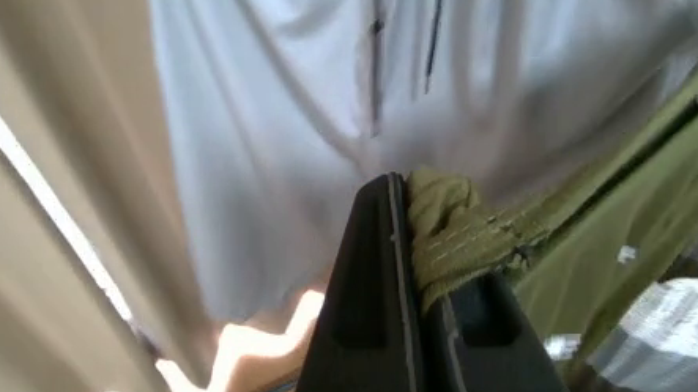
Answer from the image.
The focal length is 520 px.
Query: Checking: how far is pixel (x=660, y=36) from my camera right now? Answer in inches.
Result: 13.1 in
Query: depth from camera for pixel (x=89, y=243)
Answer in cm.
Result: 62.2 cm
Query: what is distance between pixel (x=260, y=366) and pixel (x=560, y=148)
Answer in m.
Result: 0.765 m
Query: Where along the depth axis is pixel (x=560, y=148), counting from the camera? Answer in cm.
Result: 43.4 cm
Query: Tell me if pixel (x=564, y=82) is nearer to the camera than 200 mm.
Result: no
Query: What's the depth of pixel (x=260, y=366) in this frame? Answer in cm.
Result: 99.7 cm
